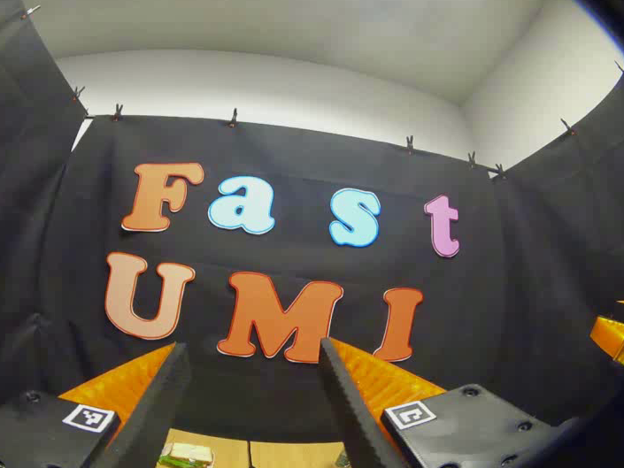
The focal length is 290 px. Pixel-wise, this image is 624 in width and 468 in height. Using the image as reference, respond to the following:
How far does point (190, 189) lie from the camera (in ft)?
2.860

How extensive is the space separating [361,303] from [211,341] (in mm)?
469

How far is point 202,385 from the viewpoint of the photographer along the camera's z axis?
71.0 cm

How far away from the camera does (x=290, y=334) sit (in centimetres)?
79.1

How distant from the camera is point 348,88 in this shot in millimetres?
2005

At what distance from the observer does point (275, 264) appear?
32.89 inches

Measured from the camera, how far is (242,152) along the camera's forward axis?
0.946 m

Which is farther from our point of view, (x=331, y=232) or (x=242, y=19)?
(x=242, y=19)

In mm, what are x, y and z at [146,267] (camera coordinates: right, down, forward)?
(-511, 130, 772)

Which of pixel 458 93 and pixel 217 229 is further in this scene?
pixel 458 93

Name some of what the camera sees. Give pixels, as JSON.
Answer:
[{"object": "wooden bench", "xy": [289, 464]}]

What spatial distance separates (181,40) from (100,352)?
8.574ft

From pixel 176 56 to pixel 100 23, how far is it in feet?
2.931

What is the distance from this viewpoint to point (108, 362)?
0.671 meters

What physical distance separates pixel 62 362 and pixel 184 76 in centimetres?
226.6

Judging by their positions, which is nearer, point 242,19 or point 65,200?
point 65,200

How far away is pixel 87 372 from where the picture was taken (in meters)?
0.631

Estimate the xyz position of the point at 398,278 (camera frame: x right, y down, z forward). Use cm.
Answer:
(28.5, 16.2, 88.1)
